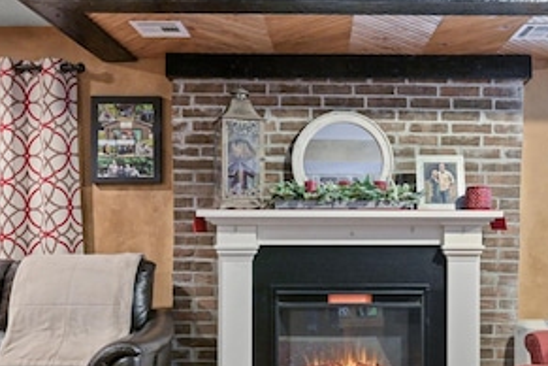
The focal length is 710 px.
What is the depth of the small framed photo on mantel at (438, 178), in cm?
392.4
